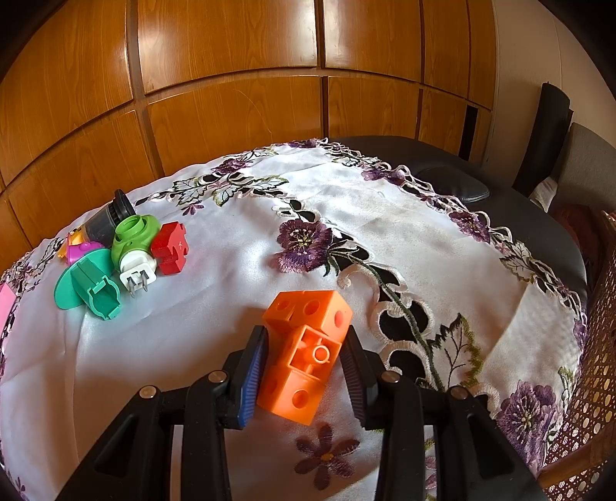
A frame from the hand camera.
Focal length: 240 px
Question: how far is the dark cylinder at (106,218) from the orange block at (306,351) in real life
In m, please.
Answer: roughly 0.239 m

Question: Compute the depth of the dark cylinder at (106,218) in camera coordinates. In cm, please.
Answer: I'd estimate 18.0 cm.

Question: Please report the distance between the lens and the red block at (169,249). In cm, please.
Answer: Estimated at 15.2 cm.

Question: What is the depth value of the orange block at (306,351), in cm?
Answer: That's 9.8 cm.

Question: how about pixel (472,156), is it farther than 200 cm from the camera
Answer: Nope.

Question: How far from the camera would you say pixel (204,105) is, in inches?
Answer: Pixel (204,105) sits about 13.4 in away.

